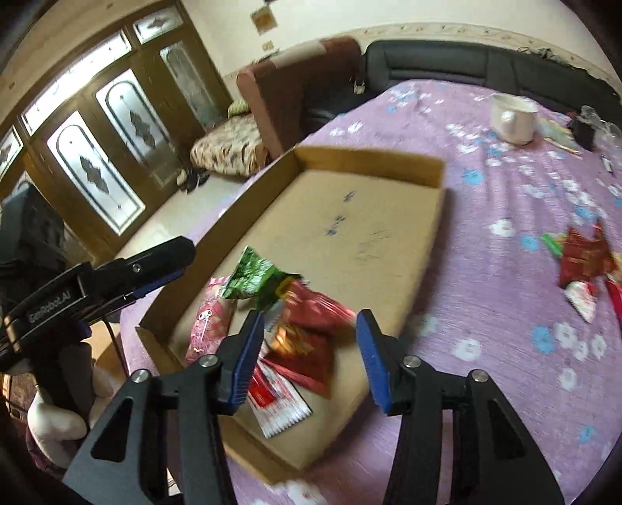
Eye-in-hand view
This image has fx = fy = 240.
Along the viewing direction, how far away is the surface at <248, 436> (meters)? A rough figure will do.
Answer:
approx. 0.13 m
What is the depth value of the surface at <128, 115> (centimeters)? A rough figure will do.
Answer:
approx. 173 cm
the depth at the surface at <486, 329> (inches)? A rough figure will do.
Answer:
approx. 5 in
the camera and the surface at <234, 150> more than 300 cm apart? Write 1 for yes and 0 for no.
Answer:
0
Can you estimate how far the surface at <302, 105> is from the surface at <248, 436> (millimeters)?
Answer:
approx. 1449 mm
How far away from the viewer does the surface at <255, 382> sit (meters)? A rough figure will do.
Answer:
approx. 0.14 m
